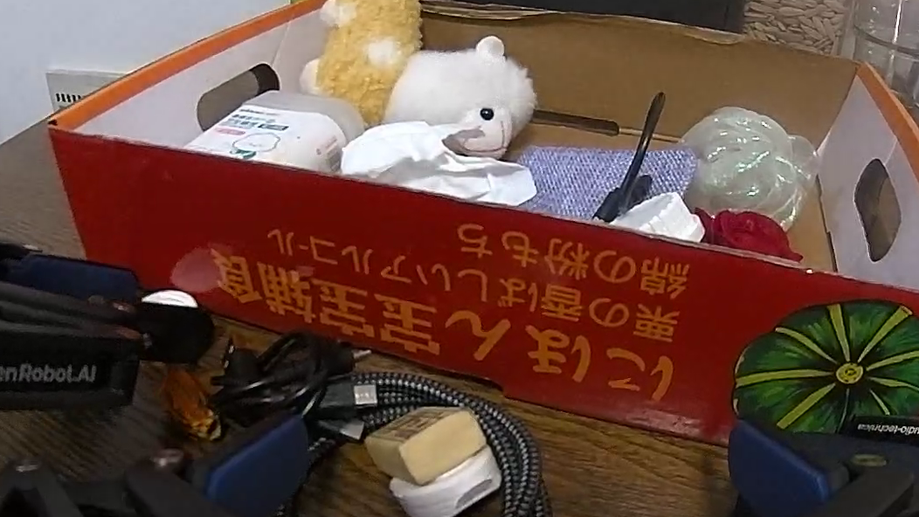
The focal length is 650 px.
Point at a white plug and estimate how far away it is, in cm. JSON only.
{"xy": [445, 494], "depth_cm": 15.2}
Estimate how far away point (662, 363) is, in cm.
17.6
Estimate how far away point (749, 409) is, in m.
0.176
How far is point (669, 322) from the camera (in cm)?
16.7
